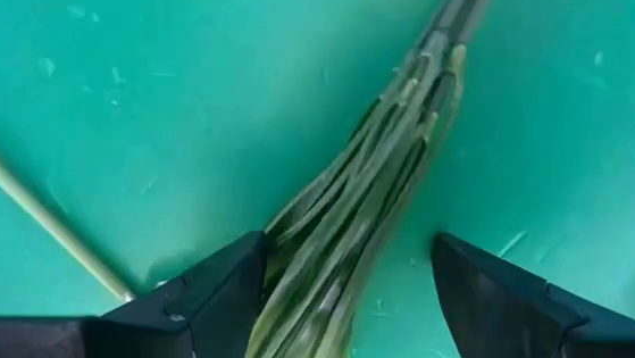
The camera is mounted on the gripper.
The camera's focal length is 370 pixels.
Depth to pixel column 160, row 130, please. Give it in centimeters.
10.9 centimeters.
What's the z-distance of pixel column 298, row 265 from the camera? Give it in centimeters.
11.1 centimeters.
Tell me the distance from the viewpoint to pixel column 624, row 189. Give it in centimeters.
10.4 centimeters.
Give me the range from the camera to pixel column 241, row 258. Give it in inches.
3.3 inches.
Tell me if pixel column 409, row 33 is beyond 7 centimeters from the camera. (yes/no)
Yes.
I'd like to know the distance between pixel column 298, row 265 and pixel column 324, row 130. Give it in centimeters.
4.1 centimeters.
